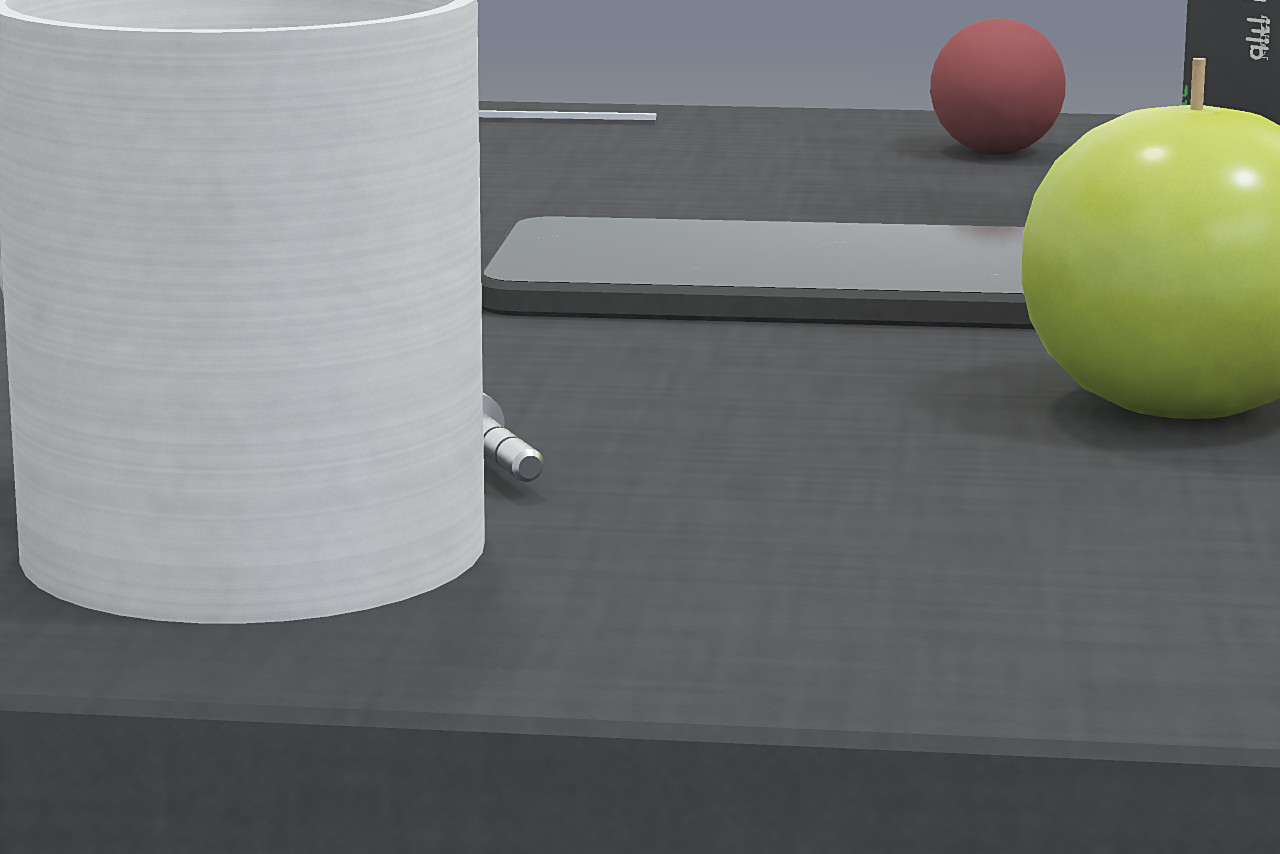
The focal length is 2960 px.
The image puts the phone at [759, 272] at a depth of 69.3cm.
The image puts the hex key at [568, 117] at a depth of 92.6cm.
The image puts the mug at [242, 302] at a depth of 47.0cm.
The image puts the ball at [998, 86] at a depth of 85.5cm.
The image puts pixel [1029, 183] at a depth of 83.6cm.
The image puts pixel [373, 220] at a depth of 47.5cm.
